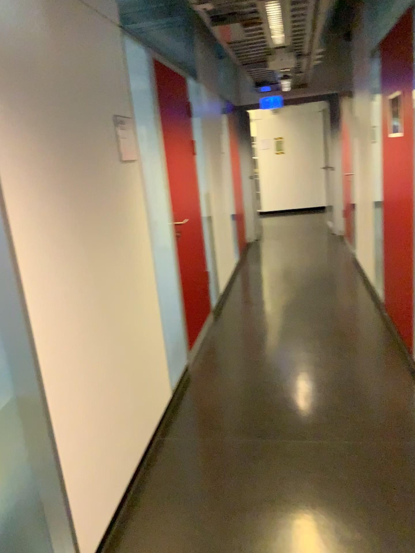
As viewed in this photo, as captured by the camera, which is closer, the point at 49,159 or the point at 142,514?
the point at 49,159

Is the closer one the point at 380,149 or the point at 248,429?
the point at 248,429

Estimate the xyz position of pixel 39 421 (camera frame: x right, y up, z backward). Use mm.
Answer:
(-547, -493, -1507)

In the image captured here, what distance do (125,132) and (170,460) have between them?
1.69m

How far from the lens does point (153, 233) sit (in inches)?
111

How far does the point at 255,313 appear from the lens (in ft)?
14.1

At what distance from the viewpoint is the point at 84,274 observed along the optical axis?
1844mm

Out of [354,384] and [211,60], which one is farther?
[211,60]

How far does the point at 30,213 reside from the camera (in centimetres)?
148

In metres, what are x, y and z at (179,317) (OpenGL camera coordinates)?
(-0.19, -0.33, -3.27)

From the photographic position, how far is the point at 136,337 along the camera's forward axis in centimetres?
239

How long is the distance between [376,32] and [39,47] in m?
2.99

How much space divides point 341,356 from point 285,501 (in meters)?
1.46

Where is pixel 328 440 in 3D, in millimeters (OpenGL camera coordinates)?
(621, -867, -2350)

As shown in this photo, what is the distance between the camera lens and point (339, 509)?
6.22 feet

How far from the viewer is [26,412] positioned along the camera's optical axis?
4.99 feet

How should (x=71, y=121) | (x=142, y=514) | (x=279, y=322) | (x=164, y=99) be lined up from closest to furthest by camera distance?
(x=71, y=121), (x=142, y=514), (x=164, y=99), (x=279, y=322)

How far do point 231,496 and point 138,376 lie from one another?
732 millimetres

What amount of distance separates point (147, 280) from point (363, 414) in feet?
4.61

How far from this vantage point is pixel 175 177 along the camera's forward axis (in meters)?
3.42

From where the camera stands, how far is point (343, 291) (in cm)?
461

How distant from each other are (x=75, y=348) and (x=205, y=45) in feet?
12.4

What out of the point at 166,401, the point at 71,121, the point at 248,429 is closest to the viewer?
the point at 71,121
